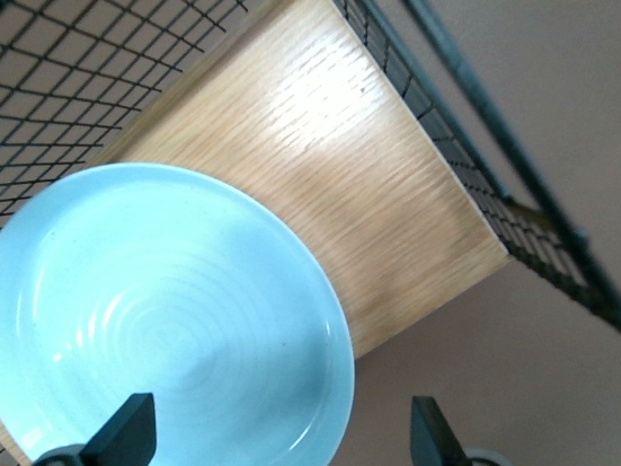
Operator: Calculate the distance from the spot at pixel x=308, y=424 to the spot at pixel x=399, y=360. Use mm.
Robot: 176 mm
Operator: From where the camera sits, does the spot at pixel x=571, y=322 lie nearer than the plate at x=156, y=337? Write 1 for yes and 0 for no.
Robot: 0
Operator: Along the viewing direction, how far away is the spot at pixel x=406, y=260, in mm?
Robot: 196 mm
